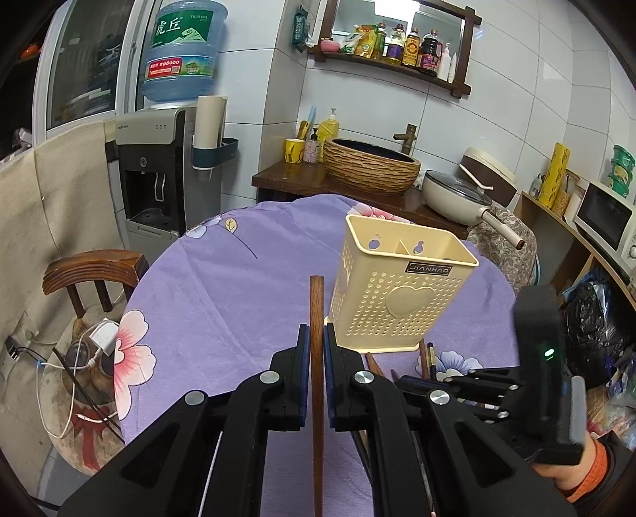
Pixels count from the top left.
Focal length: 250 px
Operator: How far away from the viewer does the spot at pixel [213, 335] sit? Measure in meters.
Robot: 0.275 m
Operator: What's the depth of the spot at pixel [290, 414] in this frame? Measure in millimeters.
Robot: 66 mm
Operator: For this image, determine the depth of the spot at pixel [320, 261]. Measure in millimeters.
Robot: 436 mm
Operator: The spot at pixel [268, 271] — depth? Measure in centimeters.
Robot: 39.2 cm
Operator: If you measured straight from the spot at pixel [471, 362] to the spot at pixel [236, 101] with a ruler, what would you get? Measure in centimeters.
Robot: 99.9 cm
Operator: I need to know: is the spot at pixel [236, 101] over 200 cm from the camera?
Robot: no
